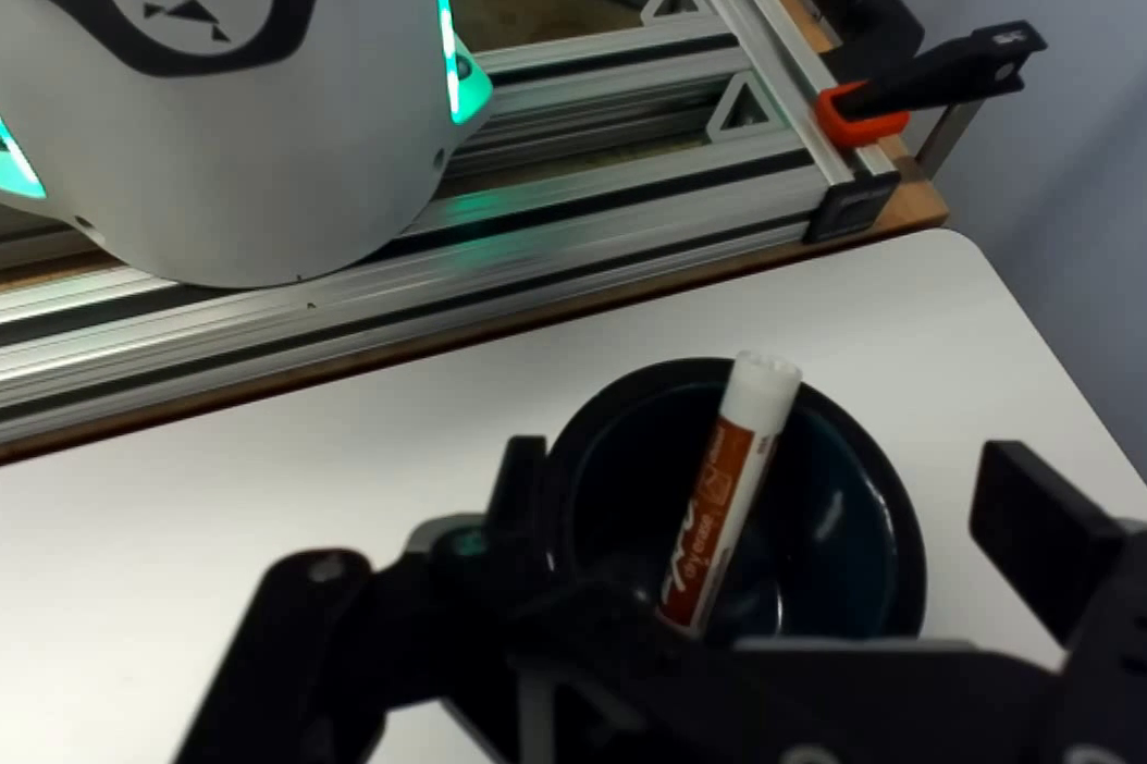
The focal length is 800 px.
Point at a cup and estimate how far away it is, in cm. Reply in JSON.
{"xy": [842, 503], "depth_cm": 22.7}
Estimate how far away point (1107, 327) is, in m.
1.12
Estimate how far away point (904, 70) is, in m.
0.36
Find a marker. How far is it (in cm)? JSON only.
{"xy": [726, 492], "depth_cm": 22.0}
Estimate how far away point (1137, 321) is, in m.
1.07
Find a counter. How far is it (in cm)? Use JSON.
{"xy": [180, 503], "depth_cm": 28.5}
